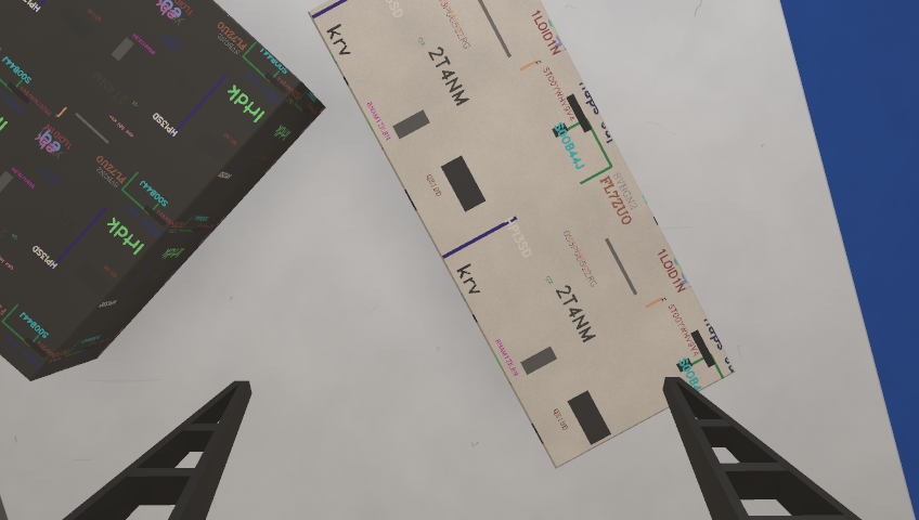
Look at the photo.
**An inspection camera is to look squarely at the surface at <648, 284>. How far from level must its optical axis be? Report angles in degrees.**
90

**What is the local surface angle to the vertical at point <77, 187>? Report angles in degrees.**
90

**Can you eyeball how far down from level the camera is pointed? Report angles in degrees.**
88

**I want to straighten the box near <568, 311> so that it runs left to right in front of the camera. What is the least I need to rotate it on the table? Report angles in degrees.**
62

